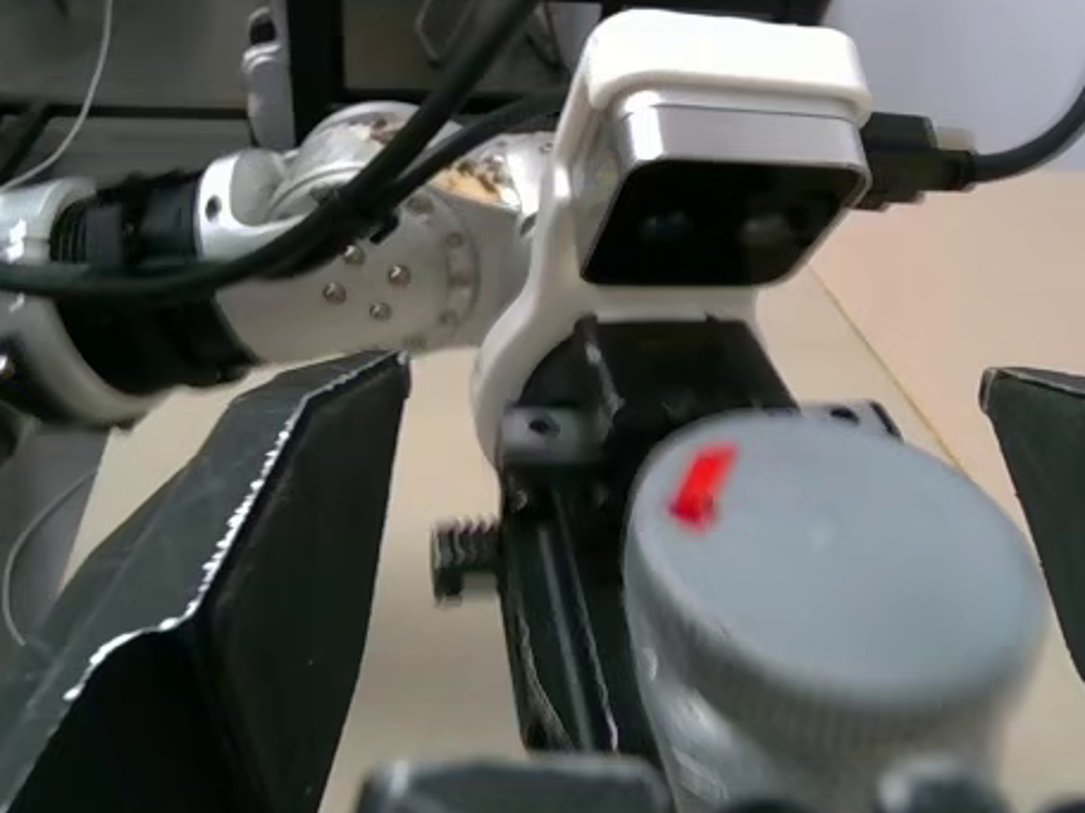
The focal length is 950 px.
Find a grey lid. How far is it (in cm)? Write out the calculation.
Location: (857, 594)
Endpoints: (628, 533), (1040, 626)
Size in pixels = √((1040 - 628)² + (626 - 533)²) = 422 px
True size ≈ 4.5 cm
Distance from the camera = focal length × true size / size in pixels = 950 × 4.5 / 422 = 10.1 cm
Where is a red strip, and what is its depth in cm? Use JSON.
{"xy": [692, 506], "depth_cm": 10.6}
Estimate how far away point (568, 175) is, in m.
0.160
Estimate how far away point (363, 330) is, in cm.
24.9
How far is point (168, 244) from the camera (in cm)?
24.1
